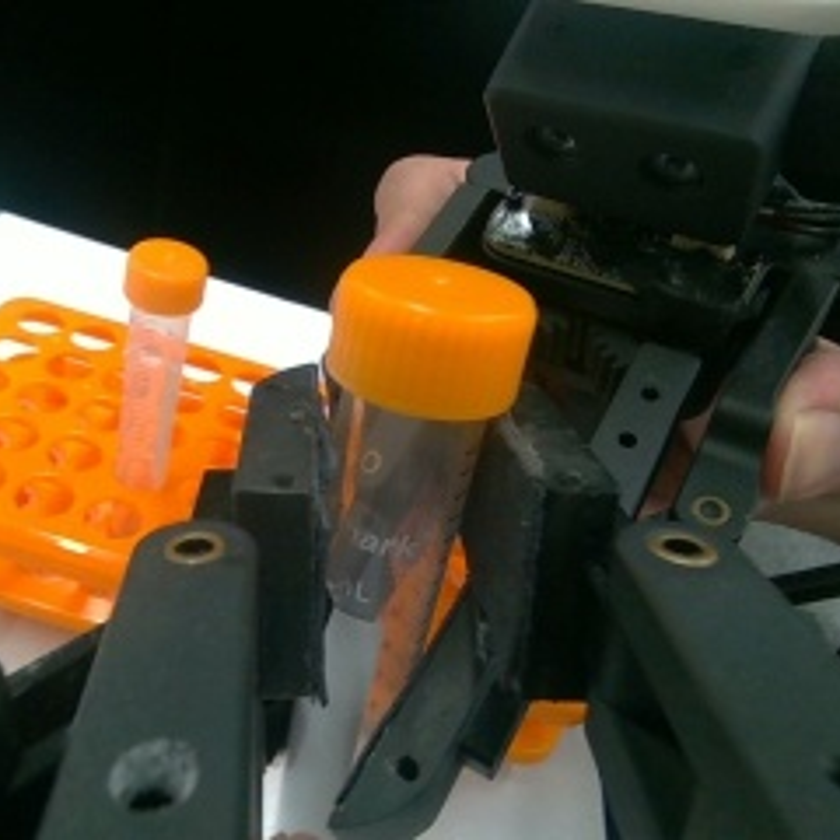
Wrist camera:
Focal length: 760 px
Quick one: is the orange cap at pixel [432, 316] under 40 millimetres wide? (Y/N)
Y.

Tell me the distance from the camera to the orange-capped tube at pixel [166, 260]. I need it in mm. Roughly is fine.
195

